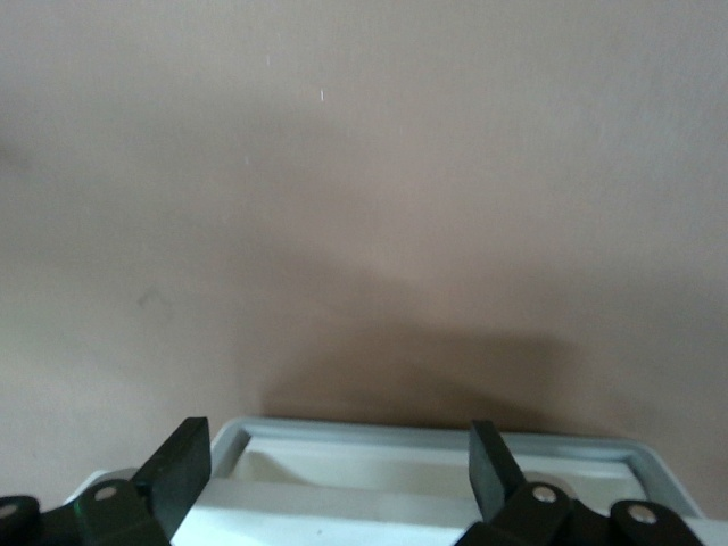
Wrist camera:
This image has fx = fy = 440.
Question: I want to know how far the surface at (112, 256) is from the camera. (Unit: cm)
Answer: 29.9 cm.

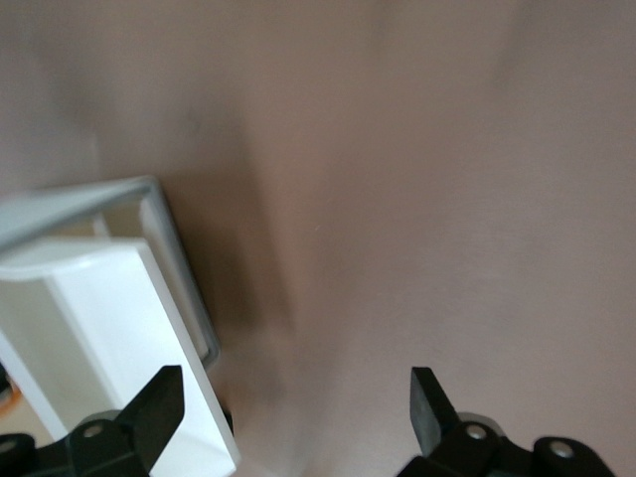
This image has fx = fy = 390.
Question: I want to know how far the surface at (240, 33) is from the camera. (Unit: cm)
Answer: 36.0 cm.

